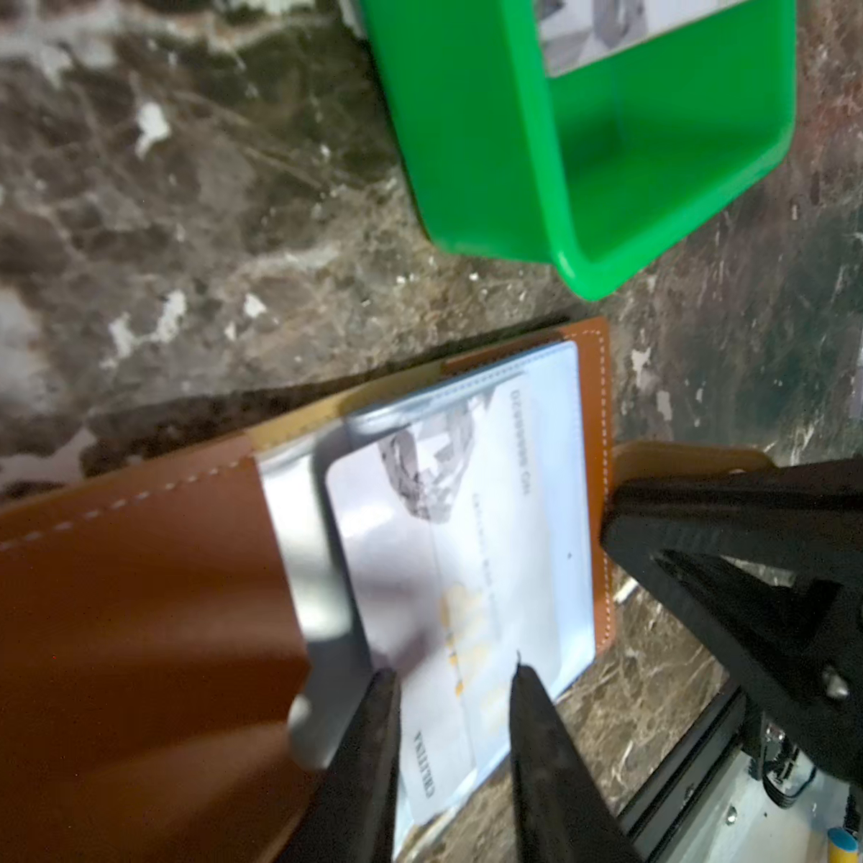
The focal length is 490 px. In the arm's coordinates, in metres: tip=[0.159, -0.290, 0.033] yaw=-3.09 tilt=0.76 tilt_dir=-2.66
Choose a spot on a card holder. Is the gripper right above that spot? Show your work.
Card holder: at (35, 634)
Spot straight below the gripper: (410, 666)
Gap right in the image ~ -0.058 m
Gap up in the image ~ 0.030 m
Image right, in the arm's axes = (cos(yaw), sin(yaw)) = (cos(-3.09), sin(-3.09)) = (-0.999, -0.052)
Image up, in the arm's axes = (-sin(yaw), cos(yaw)) = (0.052, -0.999)
Move = gap right * image right + gap up * image up = -0.058 * (-0.999, -0.052) + 0.030 * (0.052, -0.999) = (0.060, -0.027) m
Target = tip + move = (0.159, -0.290) + (0.060, -0.027) = (0.219, -0.317) m
Length of the move = sqrt(0.060**2 + (-0.027)**2) = 0.066 m
Lined up (within 0.02 m)? 0.066 >= 0.02, so no
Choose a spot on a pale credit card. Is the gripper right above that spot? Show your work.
Pale credit card: at (469, 559)
Spot straight below the gripper: (410, 666)
Gap right in the image ~ 0.017 m
Gap up in the image ~ 0.018 m
Image right, in the arm's axes = (cos(yaw), sin(yaw)) = (cos(-3.09), sin(-3.09)) = (-0.999, -0.052)
Image up, in the arm's axes = (-sin(yaw), cos(yaw)) = (0.052, -0.999)
Move = gap right * image right + gap up * image up = 0.017 * (-0.999, -0.052) + 0.018 * (0.052, -0.999) = (-0.016, -0.019) m
Target = tip + move = (0.159, -0.290) + (-0.016, -0.019) = (0.143, -0.309) m
Length of the move = sqrt((-0.016)**2 + (-0.019)**2) = 0.025 m
Lined up (within 0.02 m)? 0.025 >= 0.02, so no
